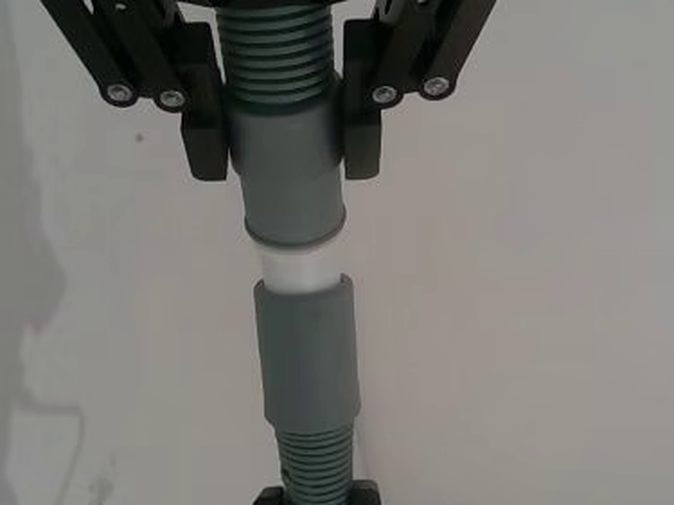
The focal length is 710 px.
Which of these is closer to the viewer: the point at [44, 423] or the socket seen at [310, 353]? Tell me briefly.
The socket seen at [310, 353] is closer to the camera.
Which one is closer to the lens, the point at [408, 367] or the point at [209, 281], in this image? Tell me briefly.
Pretty sure it's the point at [209, 281].
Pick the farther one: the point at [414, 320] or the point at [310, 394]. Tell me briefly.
I think the point at [414, 320].
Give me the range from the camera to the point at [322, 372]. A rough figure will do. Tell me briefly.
Somewhere near 0.18 m.
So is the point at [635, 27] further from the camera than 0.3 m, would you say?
Yes
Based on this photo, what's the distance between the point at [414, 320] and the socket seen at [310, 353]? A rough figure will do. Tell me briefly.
roughly 0.42 m
